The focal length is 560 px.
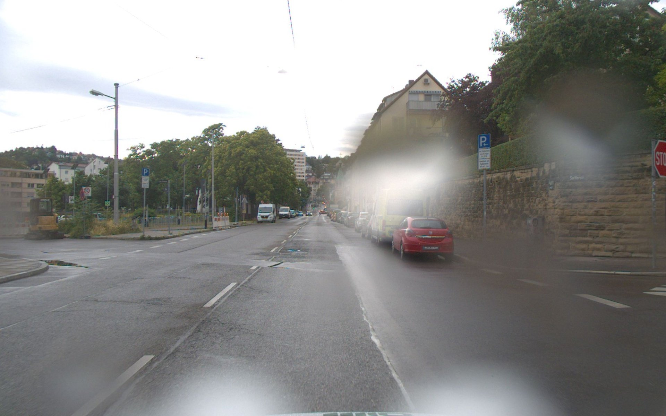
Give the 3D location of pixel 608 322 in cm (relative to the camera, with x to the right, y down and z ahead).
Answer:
(359, 150, 745)

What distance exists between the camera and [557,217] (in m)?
18.1

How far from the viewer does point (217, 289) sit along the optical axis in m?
10.5

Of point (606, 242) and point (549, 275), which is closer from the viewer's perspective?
point (549, 275)

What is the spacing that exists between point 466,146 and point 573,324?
1028 inches

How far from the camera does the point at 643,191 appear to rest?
16.3 m

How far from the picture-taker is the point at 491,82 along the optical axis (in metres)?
34.0

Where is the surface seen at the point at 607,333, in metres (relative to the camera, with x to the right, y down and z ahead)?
(3.27, 1.50, 6.82)

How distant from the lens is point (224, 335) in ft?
22.5

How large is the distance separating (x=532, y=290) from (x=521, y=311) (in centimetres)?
228

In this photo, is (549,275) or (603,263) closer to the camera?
(549,275)

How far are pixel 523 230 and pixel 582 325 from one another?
14.3 m

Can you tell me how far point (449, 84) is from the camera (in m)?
34.0

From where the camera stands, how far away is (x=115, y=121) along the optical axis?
125 ft

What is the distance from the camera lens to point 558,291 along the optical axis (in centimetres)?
1028

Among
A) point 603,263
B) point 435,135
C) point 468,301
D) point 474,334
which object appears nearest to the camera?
point 474,334

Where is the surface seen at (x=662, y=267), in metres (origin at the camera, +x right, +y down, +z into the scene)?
(7.87, 1.46, 13.61)

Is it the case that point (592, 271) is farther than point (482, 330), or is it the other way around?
point (592, 271)

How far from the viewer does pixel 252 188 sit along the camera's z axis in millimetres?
77148

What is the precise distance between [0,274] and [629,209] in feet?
54.6

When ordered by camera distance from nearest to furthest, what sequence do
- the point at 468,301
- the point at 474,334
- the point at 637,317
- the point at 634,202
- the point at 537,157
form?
the point at 474,334
the point at 637,317
the point at 468,301
the point at 634,202
the point at 537,157

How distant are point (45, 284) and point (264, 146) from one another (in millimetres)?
68032

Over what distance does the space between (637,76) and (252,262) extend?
14225 mm
